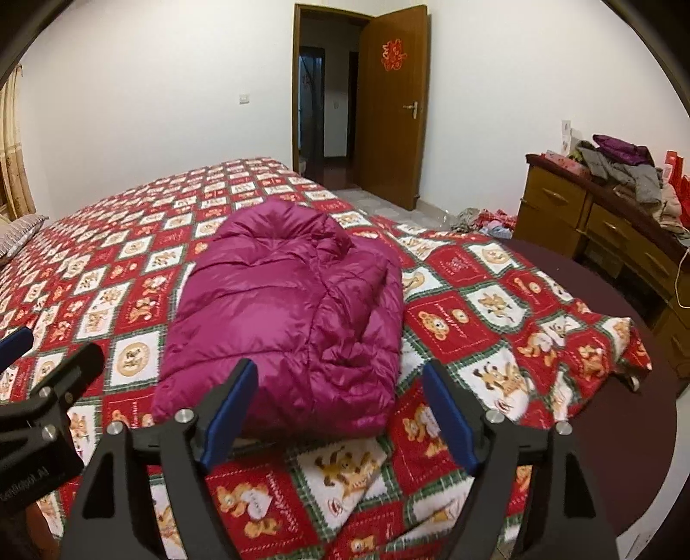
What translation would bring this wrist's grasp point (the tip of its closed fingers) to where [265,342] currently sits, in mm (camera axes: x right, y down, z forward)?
(-47, -6, 33)

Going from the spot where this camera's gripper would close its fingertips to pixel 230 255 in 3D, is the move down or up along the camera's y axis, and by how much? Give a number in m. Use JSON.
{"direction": "up", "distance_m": 0.076}

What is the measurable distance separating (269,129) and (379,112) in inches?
42.13

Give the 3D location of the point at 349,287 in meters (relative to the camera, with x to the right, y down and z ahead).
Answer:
(0.010, -0.005, 0.227)

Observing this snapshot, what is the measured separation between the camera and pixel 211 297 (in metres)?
0.203

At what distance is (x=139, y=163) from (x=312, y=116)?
2748 millimetres

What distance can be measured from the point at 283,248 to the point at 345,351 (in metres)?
0.144

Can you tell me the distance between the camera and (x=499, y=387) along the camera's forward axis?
0.623 feet

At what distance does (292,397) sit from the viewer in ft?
0.480

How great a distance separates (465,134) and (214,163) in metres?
2.020

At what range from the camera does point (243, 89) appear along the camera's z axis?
1629mm

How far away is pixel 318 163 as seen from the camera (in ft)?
12.459

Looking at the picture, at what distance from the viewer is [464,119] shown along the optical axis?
1470 mm

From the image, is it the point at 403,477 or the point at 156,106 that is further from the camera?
the point at 156,106

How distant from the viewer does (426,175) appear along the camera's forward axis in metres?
2.072

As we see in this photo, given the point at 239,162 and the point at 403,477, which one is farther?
the point at 239,162

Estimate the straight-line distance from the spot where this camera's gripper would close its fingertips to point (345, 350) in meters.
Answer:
0.046

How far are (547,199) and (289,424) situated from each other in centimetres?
111.9

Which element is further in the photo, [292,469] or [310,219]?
[310,219]

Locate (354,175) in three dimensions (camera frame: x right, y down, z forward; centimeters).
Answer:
(19.0, -137.6, 287.5)

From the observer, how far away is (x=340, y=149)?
3.985m

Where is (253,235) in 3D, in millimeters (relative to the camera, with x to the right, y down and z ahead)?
(-99, -69, 294)

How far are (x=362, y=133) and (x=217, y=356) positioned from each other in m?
2.954

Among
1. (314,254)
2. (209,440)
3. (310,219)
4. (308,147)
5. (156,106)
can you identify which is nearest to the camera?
(209,440)

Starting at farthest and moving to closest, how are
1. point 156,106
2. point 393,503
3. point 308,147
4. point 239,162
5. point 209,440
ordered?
point 308,147 → point 156,106 → point 239,162 → point 393,503 → point 209,440

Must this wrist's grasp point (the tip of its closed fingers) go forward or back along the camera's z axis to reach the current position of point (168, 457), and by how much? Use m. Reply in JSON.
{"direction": "back", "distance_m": 0.075}

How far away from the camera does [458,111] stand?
148.5 cm
